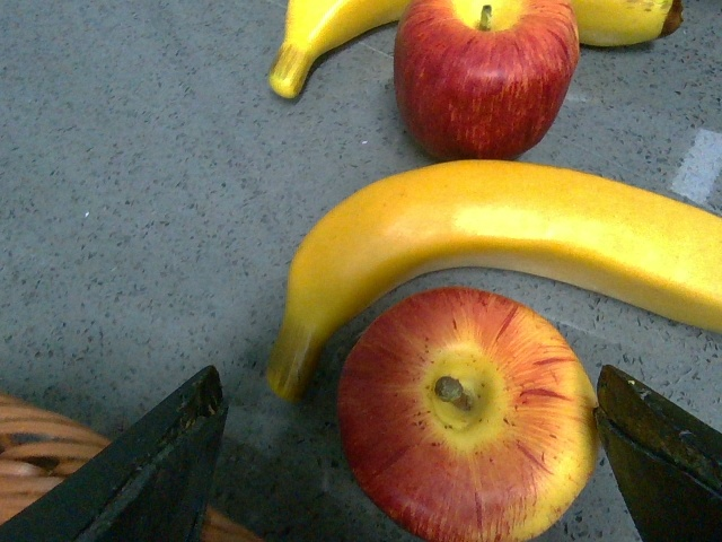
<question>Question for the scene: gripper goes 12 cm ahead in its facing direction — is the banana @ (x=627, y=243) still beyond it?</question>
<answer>No</answer>
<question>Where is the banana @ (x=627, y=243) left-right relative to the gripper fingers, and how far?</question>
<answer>8.0 cm right</answer>
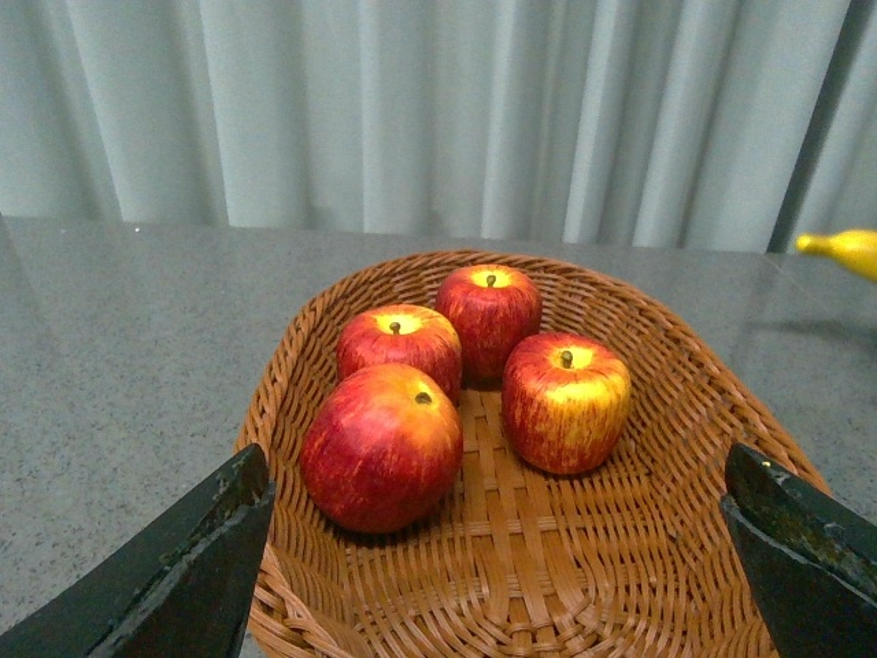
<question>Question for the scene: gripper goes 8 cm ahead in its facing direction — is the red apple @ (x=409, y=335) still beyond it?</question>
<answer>Yes</answer>
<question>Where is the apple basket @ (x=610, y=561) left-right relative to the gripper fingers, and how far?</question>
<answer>7.0 cm right</answer>
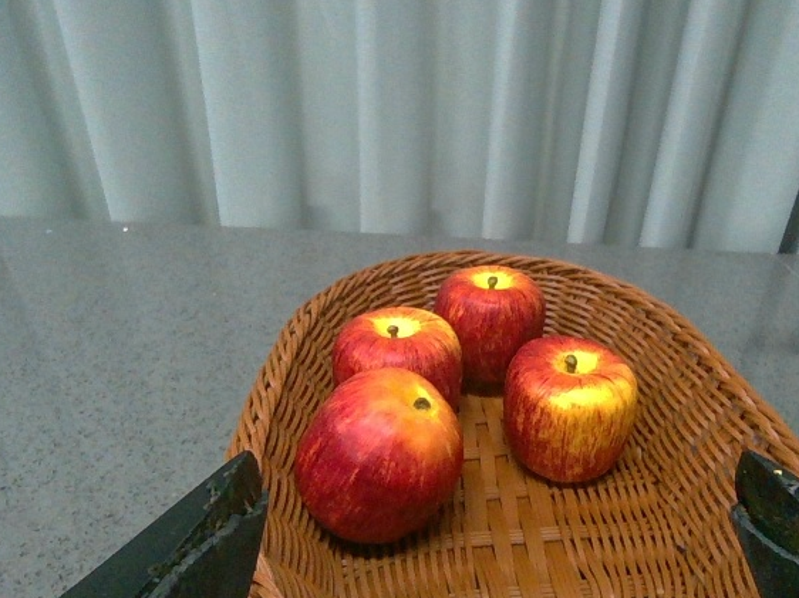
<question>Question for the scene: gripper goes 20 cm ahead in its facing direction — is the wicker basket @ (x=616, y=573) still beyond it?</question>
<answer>No</answer>
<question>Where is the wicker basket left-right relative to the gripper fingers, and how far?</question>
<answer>7.0 cm right</answer>
